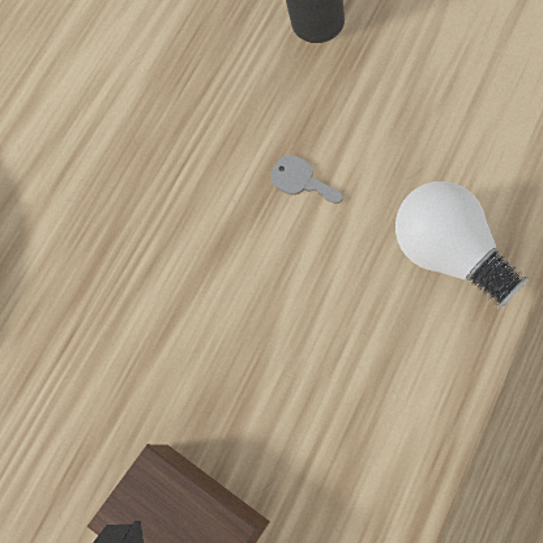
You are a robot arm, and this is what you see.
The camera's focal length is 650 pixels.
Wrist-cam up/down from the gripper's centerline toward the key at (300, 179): up
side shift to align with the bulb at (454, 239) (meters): right: 0.04
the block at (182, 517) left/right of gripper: left
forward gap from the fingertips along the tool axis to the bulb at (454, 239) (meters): 0.22
